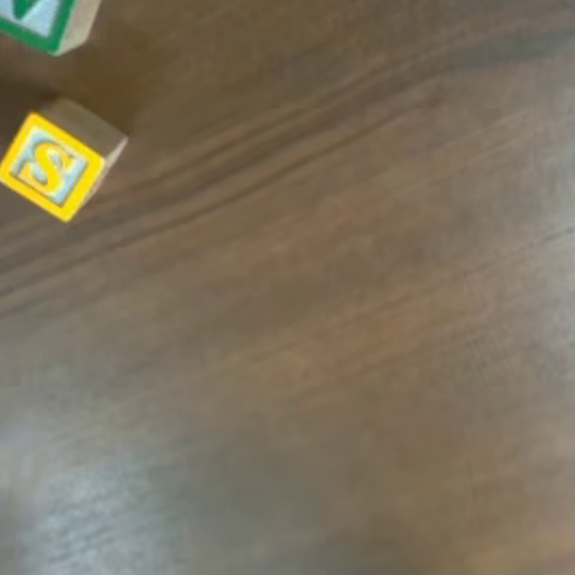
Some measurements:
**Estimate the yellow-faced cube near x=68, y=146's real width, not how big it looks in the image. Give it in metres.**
Approximately 0.032 metres

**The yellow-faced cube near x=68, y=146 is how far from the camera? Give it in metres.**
Approximately 0.249 metres

